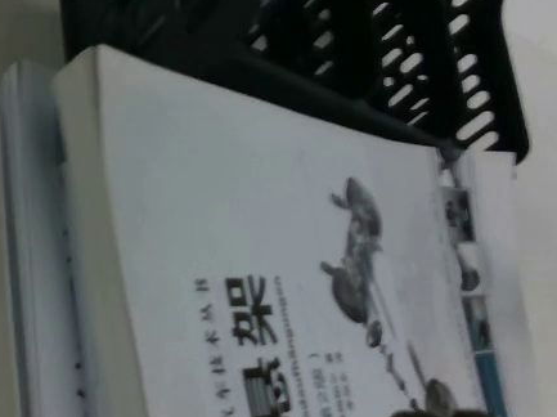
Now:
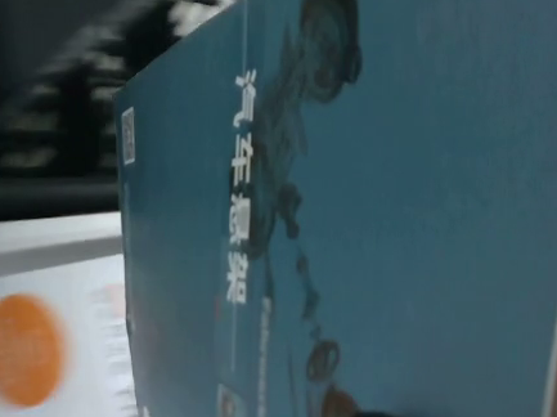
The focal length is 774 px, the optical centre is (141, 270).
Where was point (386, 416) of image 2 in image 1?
on the gripper
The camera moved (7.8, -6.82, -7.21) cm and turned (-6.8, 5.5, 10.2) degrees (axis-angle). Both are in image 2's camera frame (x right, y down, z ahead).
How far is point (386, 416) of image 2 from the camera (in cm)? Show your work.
Same point in image 1: it moves with the camera, so can't triangulate
Depth ≈ 10.9 cm
